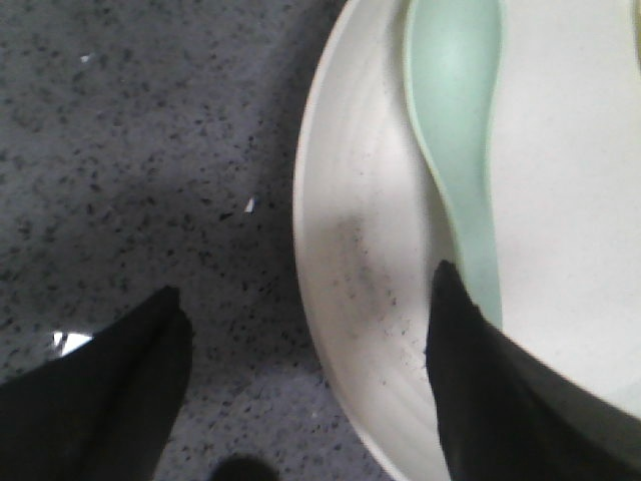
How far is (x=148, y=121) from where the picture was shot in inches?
6.11

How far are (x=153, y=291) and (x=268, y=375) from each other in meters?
0.047

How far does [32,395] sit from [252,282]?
0.311ft

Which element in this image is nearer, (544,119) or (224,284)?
(224,284)

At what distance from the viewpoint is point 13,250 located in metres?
0.146

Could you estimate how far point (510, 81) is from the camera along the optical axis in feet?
0.589

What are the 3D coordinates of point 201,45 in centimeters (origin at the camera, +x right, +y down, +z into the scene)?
(-3.8, -5.6, 15.9)

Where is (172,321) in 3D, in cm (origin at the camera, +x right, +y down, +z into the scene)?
(-3.1, 2.1, 10.3)

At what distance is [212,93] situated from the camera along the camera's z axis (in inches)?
6.29

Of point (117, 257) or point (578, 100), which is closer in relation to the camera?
point (117, 257)

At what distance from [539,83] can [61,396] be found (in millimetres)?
179

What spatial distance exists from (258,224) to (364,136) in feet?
0.148

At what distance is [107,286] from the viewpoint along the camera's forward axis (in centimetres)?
15.3

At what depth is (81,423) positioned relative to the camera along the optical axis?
0.226 feet

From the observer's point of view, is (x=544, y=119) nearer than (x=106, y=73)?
No

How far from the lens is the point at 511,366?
8.3 cm

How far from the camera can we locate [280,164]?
165 millimetres

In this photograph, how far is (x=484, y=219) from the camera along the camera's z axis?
6.75 inches

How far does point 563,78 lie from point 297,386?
0.486ft

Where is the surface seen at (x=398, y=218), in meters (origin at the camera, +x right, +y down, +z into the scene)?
(0.026, 0.000, 0.168)

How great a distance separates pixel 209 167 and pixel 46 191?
0.158ft
